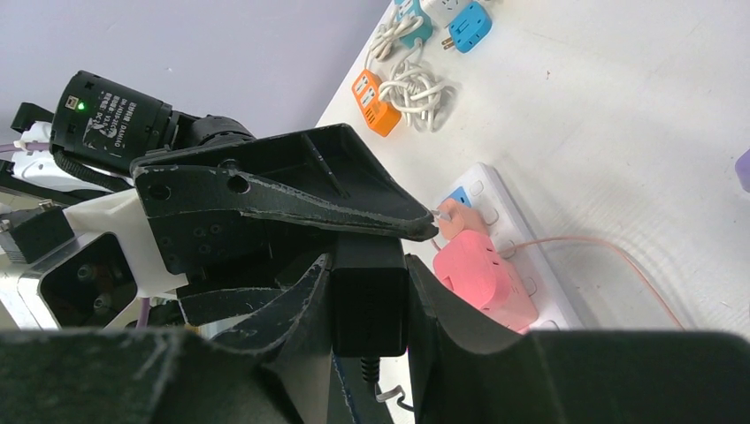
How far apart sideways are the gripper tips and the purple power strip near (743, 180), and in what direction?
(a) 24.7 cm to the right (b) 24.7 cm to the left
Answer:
(a)
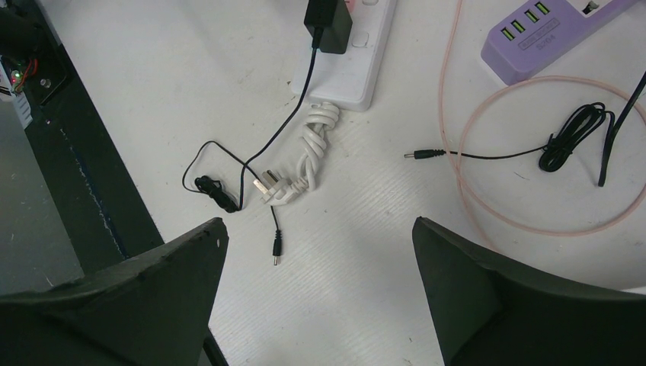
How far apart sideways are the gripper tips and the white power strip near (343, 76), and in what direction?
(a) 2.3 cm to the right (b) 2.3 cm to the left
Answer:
(a)
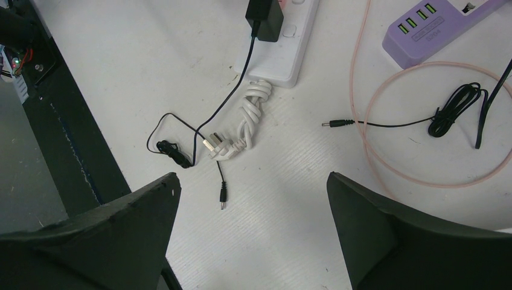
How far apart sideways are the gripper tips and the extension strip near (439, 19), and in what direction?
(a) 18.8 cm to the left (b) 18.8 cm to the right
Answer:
(b)
